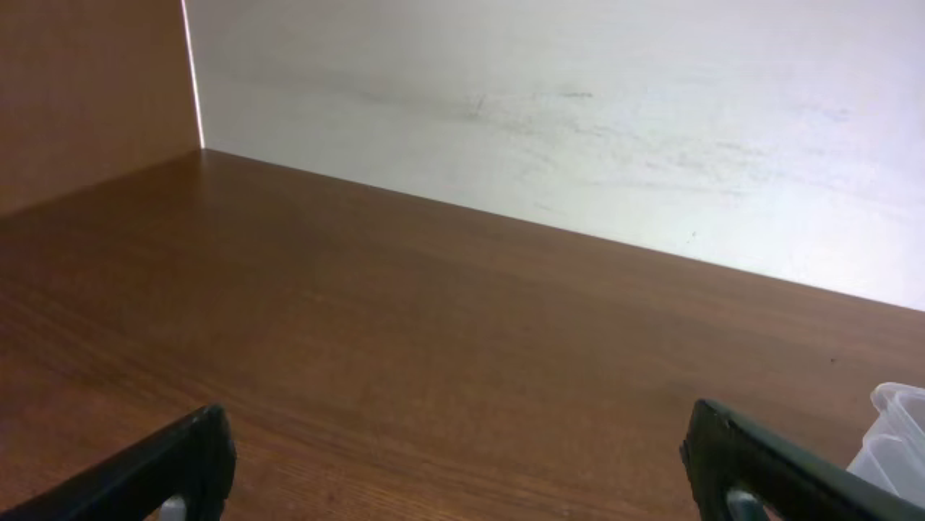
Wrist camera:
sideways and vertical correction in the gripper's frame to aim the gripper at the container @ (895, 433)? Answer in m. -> Shift 0.220 metres right and 0.111 metres down.
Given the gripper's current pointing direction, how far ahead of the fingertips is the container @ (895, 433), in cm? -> 10.4 centimetres from the fingertips.
